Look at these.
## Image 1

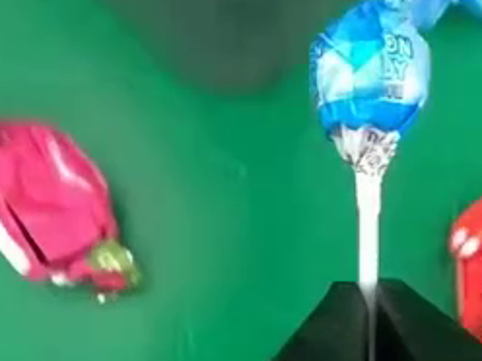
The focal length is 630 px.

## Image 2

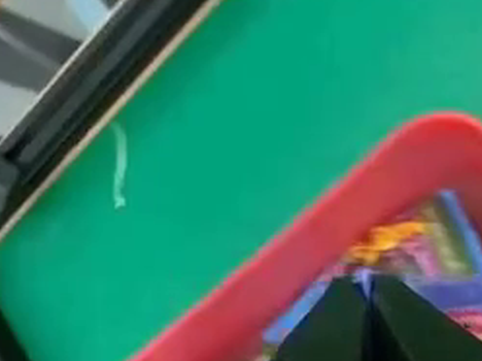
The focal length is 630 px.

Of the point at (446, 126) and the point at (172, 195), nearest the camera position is the point at (446, 126).
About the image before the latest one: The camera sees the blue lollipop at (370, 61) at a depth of 9.5 cm.
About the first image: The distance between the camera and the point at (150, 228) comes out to 17.5 cm.
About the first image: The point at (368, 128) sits 9.7 cm from the camera.
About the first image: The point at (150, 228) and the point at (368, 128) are 9.2 cm apart.
